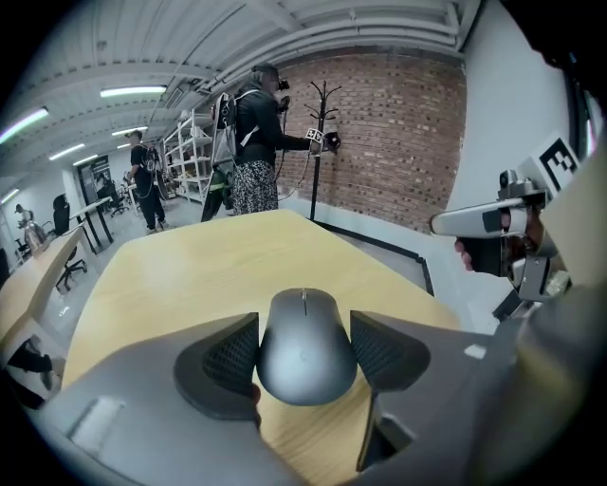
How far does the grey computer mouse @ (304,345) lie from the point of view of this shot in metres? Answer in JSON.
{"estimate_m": 0.069}
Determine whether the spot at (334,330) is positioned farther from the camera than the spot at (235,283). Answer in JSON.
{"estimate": false}
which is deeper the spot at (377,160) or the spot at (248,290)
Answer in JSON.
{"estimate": "spot at (377,160)"}
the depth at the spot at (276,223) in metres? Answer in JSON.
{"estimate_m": 0.427}
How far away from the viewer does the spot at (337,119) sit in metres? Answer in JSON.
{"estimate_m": 1.381}
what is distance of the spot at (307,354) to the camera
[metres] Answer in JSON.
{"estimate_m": 0.065}
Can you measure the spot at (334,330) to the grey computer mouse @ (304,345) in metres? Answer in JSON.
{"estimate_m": 0.021}
